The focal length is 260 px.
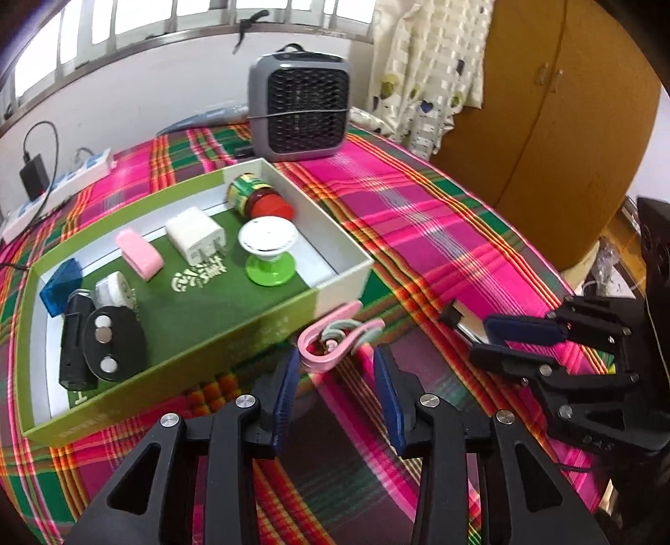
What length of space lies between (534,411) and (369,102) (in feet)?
2.366

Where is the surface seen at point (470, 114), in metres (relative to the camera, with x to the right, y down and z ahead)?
(0.504, -0.633, 0.703)

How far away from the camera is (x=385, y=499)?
0.092 m

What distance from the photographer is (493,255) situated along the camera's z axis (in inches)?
8.57

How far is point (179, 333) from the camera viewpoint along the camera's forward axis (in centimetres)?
13.1

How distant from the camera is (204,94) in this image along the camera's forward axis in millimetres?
409

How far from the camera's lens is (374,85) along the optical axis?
0.506 meters

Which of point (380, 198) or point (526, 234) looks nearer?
point (380, 198)

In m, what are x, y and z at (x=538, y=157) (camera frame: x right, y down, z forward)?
(0.691, -0.434, 0.587)

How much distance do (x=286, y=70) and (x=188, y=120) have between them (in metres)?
0.271

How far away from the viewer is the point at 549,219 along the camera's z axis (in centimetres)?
64.9

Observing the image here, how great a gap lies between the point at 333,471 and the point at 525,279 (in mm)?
235

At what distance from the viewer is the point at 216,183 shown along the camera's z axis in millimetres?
189

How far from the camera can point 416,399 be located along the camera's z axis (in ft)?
0.255

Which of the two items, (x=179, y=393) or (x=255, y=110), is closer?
(x=179, y=393)

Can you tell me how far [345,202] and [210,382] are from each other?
7.39 inches

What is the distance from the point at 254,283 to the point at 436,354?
12.3 cm

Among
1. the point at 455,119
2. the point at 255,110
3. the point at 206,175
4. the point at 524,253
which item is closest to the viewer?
the point at 206,175

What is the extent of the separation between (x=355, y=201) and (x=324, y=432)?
19.6cm

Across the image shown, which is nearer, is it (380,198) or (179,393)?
(179,393)

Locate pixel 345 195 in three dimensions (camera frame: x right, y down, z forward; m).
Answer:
(0.011, -0.086, 0.238)

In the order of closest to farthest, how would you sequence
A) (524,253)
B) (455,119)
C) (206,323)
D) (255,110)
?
1. (206,323)
2. (255,110)
3. (524,253)
4. (455,119)

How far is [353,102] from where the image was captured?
657 mm
